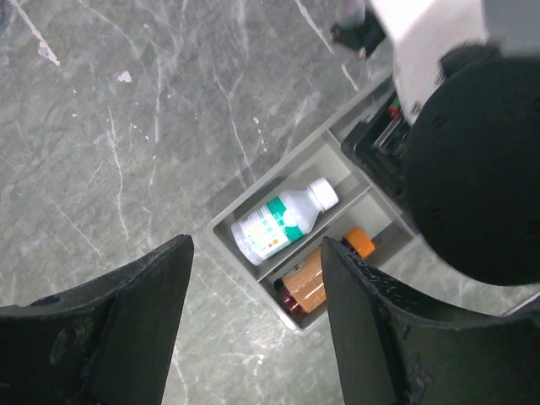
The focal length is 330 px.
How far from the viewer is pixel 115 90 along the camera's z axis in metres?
0.32

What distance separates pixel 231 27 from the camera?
0.32 metres

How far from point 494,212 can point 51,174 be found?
0.37 metres

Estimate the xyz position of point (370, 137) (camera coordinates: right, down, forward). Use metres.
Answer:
(0.057, -0.038, 0.185)

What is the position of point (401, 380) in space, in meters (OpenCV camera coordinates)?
(0.029, 0.038, 0.071)

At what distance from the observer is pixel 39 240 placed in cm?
33.7

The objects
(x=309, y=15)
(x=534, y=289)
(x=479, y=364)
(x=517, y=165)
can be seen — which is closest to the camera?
(x=479, y=364)

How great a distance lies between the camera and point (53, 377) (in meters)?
0.06

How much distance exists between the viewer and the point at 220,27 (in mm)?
321

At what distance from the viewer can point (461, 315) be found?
68mm

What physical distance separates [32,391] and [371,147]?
176 millimetres

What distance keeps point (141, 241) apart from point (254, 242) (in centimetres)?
12.7

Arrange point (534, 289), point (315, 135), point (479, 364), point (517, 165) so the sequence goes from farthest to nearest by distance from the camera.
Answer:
point (534, 289) → point (315, 135) → point (517, 165) → point (479, 364)

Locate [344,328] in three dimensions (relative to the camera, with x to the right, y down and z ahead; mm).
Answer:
(26, 43, 113)

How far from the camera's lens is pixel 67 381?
6.5 cm

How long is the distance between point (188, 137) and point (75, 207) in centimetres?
13.7

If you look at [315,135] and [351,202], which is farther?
[351,202]

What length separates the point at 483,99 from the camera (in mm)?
85

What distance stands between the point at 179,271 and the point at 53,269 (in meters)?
0.28

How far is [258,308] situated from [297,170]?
5.95 inches

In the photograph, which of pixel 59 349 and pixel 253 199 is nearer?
pixel 59 349

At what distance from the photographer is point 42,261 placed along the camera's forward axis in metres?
0.34
